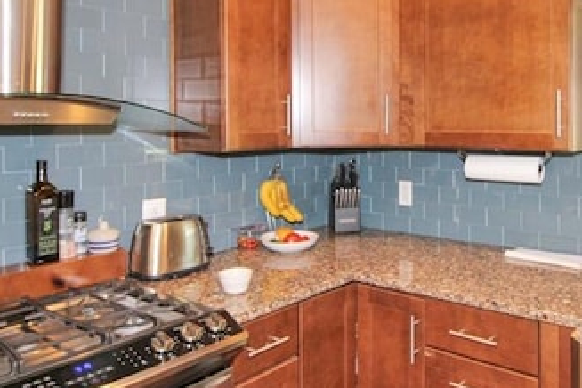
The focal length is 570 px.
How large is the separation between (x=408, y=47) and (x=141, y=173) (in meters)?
1.15

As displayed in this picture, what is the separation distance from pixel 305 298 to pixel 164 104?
96 centimetres

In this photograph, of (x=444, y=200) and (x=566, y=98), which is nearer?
(x=566, y=98)

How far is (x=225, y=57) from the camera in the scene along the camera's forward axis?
2.06 meters

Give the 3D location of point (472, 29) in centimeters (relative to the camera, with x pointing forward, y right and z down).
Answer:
(204, 68, -62)

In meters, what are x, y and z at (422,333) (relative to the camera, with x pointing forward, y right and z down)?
(1.88, 0.45, 0.47)

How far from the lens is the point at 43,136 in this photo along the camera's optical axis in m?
1.97

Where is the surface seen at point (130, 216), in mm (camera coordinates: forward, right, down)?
(2218, -582, 81)

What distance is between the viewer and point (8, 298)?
1816 millimetres

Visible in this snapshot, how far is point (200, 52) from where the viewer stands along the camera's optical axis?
2148mm

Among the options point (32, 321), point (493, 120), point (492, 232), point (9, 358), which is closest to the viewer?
point (9, 358)

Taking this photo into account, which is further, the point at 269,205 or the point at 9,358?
the point at 269,205

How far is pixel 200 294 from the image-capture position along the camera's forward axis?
6.09 ft

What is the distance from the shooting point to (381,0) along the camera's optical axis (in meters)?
2.27

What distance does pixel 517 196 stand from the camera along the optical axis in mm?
2293

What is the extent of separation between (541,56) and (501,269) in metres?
0.78

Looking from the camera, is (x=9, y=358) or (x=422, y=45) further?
(x=422, y=45)

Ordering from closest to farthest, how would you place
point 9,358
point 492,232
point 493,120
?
point 9,358
point 493,120
point 492,232

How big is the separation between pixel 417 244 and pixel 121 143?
127 centimetres

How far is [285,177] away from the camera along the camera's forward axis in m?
2.75

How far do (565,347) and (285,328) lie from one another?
0.83 metres

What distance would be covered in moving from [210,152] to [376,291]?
804mm

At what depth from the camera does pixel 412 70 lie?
7.37 ft
